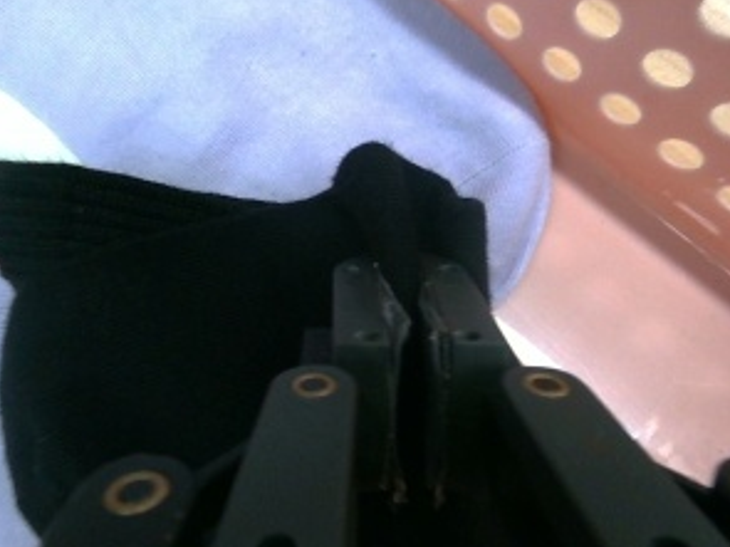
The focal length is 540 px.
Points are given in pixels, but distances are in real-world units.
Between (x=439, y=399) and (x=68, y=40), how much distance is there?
0.392ft

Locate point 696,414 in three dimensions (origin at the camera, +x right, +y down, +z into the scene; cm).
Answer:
(7.5, 3.2, 12.3)

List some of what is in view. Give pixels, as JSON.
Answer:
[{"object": "black sock", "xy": [159, 330]}]

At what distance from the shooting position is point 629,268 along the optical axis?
12.7 centimetres

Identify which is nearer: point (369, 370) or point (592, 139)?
point (369, 370)

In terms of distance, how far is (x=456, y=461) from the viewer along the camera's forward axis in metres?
0.08

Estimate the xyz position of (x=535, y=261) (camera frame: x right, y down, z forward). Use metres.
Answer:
(0.040, -0.003, 0.127)

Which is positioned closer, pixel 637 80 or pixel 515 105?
pixel 637 80

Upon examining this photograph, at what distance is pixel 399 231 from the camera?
0.313 ft

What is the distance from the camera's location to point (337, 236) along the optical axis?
0.10 meters

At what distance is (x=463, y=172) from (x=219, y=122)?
0.06 metres

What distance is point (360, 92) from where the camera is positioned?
4.92 inches

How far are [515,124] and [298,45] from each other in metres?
0.05

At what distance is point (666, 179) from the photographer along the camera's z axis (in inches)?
4.56

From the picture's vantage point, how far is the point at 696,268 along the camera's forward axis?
12.6 centimetres

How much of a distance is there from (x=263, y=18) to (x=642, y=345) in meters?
0.12

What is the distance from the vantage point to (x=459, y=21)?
0.390 ft

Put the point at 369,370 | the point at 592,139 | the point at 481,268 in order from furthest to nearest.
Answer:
the point at 592,139 > the point at 481,268 > the point at 369,370
